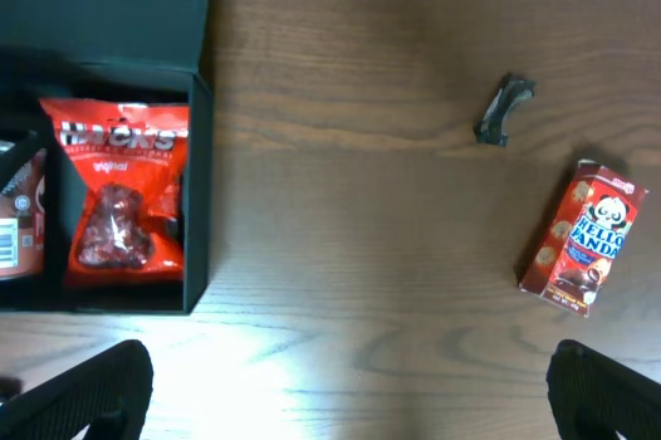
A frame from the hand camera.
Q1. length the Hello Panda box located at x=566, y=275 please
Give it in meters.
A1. about 0.139 meters

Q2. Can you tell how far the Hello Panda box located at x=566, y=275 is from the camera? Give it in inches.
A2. about 15.8 inches

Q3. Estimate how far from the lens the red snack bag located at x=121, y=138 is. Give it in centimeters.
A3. about 32.1 centimeters

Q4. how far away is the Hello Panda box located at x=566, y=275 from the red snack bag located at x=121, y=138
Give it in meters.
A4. about 0.420 meters

